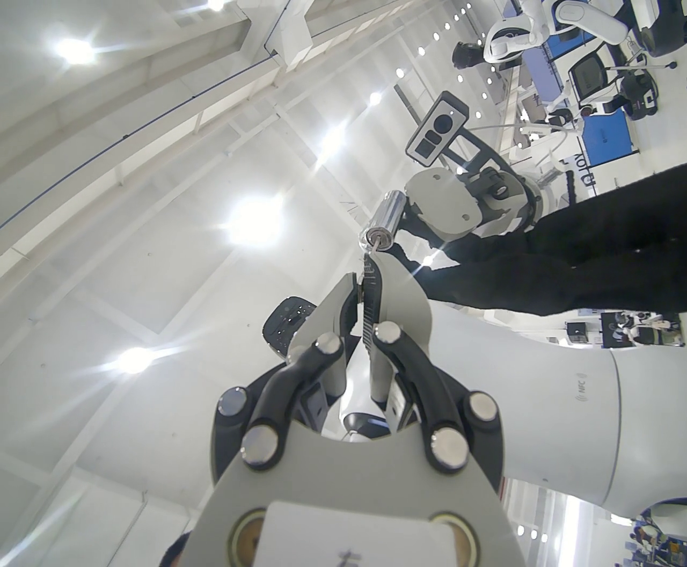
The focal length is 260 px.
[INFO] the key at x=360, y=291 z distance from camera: 124 millimeters
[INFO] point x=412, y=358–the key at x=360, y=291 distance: 50 millimeters
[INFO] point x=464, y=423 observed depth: 65 millimeters
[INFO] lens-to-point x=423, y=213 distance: 166 millimeters
